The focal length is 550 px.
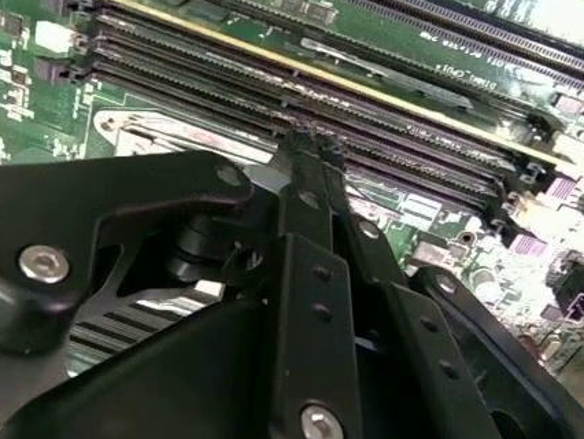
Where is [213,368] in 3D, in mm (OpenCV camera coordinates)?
(-11, 20, 73)

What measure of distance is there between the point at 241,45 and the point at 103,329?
0.143 metres

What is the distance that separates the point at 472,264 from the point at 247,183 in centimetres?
10.7

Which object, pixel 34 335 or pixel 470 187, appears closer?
pixel 34 335

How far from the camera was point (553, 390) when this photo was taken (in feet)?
0.327

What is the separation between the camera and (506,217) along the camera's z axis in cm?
16.6

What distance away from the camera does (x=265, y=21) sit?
148 mm

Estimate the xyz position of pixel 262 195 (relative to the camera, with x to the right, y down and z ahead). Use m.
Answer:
(-0.007, -0.005, 0.120)

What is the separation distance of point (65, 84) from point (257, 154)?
67 millimetres

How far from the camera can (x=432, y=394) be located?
7.8 cm

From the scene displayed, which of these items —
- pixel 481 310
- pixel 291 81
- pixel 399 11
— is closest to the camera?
pixel 481 310

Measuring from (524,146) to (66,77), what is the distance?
0.127m

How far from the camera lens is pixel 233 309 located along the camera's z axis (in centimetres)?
8.5

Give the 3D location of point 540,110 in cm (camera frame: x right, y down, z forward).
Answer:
(7.2, -3.2, 16.0)

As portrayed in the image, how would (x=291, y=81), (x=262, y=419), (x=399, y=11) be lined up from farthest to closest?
(x=291, y=81) > (x=399, y=11) > (x=262, y=419)

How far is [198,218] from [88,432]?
0.171 ft

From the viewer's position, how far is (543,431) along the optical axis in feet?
0.306

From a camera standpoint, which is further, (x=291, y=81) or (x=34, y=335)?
(x=291, y=81)

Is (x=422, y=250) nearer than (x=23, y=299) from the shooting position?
No

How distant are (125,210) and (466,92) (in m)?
0.107

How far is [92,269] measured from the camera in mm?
73

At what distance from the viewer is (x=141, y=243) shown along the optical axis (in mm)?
97

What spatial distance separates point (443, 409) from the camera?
0.075 m
